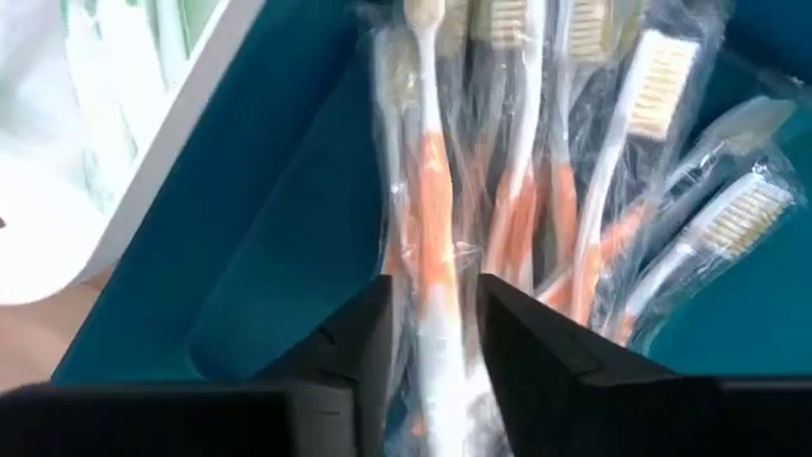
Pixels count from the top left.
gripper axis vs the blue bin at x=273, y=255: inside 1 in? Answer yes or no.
no
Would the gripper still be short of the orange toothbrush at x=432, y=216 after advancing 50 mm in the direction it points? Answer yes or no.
no
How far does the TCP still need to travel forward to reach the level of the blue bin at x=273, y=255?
0.06 m.
